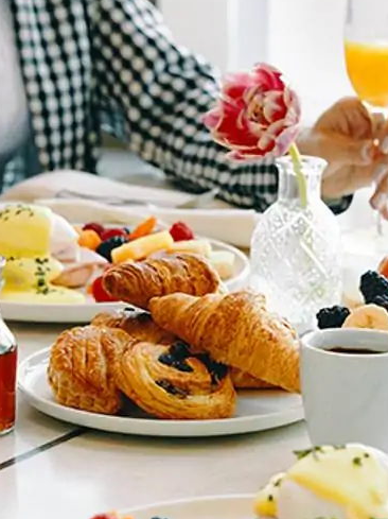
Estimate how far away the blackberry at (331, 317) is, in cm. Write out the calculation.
Opposite edges: (316, 315), (349, 314)
True size ≈ 2.5 cm
Size in pixels = √((349 − 316)² + (315 − 314)²) = 33 px
Focal length ≈ 2160 px
Depth = focal length × true size ÷ size in pixels = 2160 × 2.5 ÷ 33 = 163.6 cm
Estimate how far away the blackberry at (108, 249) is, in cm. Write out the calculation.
Opposite edges: (121, 235), (103, 257)
True size ≈ 2.6 cm
Size in pixels = √((121 − 103)² + (257 − 235)²) = 28 px
Depth = focal length × true size ÷ size in pixels = 2160 × 2.6 ÷ 28 = 200.6 cm
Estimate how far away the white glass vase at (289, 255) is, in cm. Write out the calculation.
Opposite edges: (302, 155), (301, 335)
True size ≈ 14.5 cm
Size in pixels = √((302 − 301)² + (335 − 155)²) = 180 px
Depth = focal length × true size ÷ size in pixels = 2160 × 14.5 ÷ 180 = 174.0 cm
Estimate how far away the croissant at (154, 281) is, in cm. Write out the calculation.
Opposite edges: (106, 292), (213, 269)
True size ≈ 8.0 cm
Size in pixels = √((213 − 106)² + (292 − 269)²) = 109 px
Depth = focal length × true size ÷ size in pixels = 2160 × 8.0 ÷ 109 = 158.5 cm
